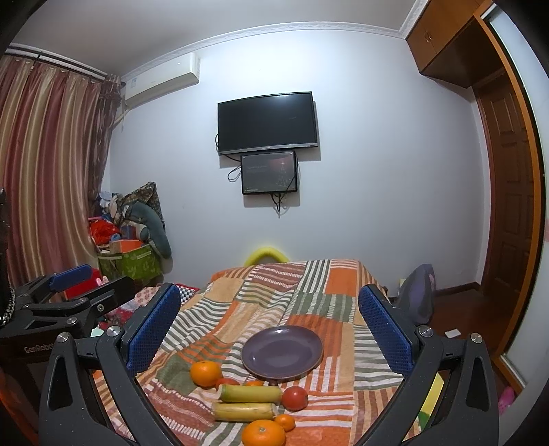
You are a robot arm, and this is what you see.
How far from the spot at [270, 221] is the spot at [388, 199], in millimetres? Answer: 908 millimetres
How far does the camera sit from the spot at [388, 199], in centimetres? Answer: 138.1 centimetres
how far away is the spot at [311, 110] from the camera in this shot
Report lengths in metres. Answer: 1.323 metres
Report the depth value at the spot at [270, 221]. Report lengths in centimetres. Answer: 156.2 centimetres
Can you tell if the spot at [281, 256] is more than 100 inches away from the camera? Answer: no
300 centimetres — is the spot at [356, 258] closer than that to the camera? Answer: yes
